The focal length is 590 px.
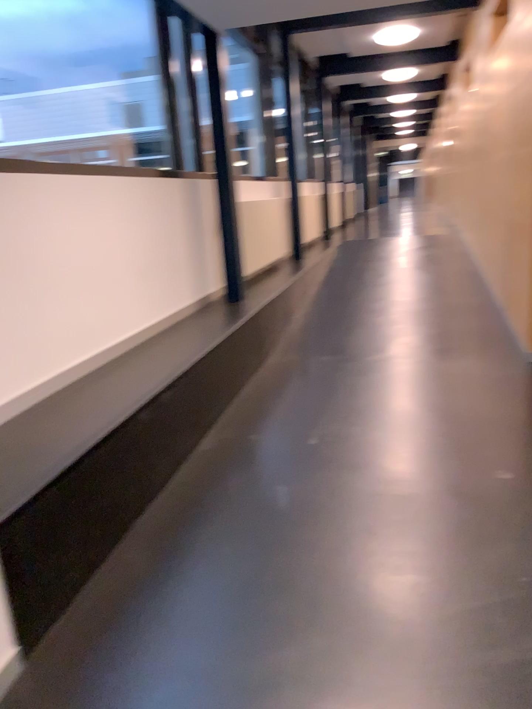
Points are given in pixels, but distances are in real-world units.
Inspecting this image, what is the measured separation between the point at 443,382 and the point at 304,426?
1157 millimetres

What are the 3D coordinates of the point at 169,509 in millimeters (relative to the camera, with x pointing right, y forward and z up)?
(-438, 2693, -745)

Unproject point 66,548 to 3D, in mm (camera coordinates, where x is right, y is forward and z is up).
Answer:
(-737, 2188, -750)

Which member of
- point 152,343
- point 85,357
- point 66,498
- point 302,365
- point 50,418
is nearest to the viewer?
point 66,498

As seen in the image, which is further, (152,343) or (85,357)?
(152,343)

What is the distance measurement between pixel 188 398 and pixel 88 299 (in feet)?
2.72

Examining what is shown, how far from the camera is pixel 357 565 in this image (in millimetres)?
2199

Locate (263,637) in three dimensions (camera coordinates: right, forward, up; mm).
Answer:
(-5, 1873, -924)

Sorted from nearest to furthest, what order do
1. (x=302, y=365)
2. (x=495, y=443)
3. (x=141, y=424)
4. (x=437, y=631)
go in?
(x=437, y=631)
(x=141, y=424)
(x=495, y=443)
(x=302, y=365)

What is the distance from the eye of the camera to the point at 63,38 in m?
4.36

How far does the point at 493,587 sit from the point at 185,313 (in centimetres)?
330

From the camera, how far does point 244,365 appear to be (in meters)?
4.75

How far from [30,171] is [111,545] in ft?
5.88

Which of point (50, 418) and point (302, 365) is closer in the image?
point (50, 418)

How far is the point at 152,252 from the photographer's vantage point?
4.29 m

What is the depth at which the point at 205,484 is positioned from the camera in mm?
2918

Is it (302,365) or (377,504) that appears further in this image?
(302,365)

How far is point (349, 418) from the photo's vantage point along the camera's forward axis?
3.62m

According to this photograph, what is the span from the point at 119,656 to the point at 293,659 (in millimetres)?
543

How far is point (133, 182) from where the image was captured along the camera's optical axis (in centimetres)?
394

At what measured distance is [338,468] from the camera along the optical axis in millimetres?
2990

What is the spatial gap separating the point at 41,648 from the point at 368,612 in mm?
1065

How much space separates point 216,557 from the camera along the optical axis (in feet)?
7.59
